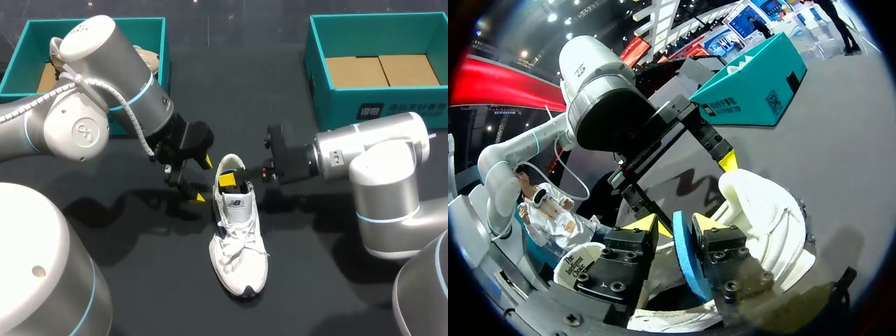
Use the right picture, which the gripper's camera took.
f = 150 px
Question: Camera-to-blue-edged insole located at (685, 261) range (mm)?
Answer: 62 mm

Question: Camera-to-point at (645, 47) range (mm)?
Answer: 4671 mm

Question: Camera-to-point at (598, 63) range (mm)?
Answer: 139 mm

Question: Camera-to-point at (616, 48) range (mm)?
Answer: 4299 mm

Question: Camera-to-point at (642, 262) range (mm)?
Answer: 66 mm

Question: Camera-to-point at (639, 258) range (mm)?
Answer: 66 mm

